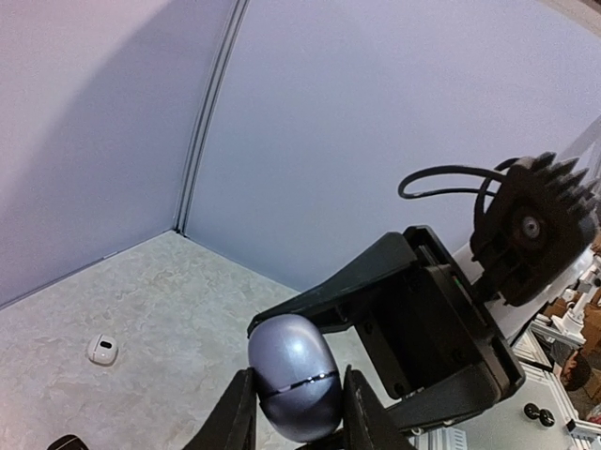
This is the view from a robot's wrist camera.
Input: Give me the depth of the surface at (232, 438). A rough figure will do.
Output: 6 cm.
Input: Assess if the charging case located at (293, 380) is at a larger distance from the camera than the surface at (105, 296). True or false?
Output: False.
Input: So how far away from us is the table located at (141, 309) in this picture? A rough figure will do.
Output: 55 cm.
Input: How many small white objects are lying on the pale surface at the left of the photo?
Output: There is one small white object there.
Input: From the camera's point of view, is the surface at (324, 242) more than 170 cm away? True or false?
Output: False.
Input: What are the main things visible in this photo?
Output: A black robot gripper, a rounded purple-grey object, a small white object, a pale tabletop, light panels and a black cable.
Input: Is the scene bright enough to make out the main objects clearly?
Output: Yes, the lighting is bright enough to see the main objects clearly.
